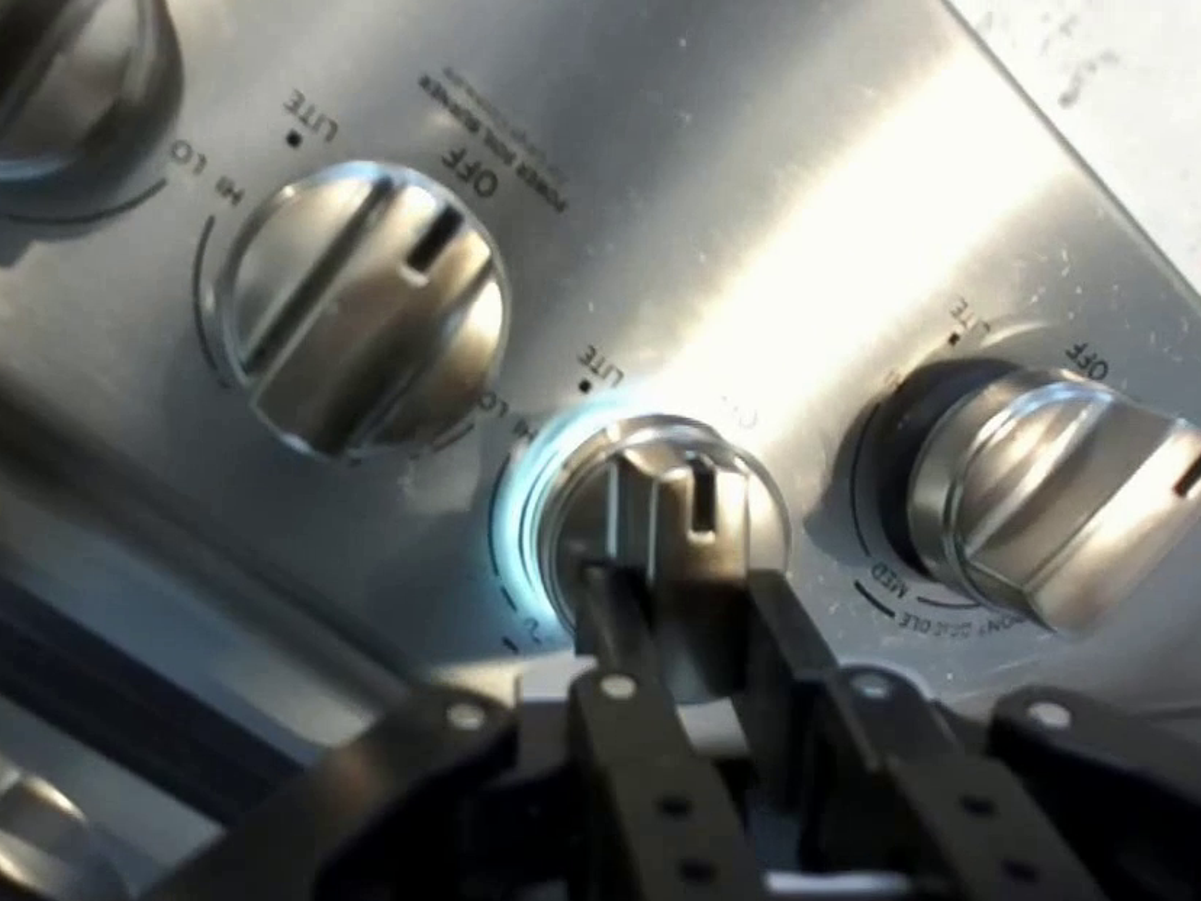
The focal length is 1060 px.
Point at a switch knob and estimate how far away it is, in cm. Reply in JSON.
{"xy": [364, 302], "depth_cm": 13.7}
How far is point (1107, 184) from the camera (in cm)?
19.3
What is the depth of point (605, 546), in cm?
17.3
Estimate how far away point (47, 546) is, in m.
0.213
